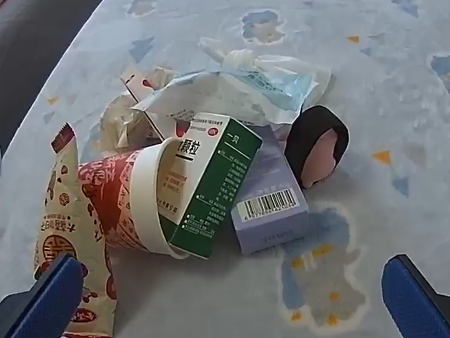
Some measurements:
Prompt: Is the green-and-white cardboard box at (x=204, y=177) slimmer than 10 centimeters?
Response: yes

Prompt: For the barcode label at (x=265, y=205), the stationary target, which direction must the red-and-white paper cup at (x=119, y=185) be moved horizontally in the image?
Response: right

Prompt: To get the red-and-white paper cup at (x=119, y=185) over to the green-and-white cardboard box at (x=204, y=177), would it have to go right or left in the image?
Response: right

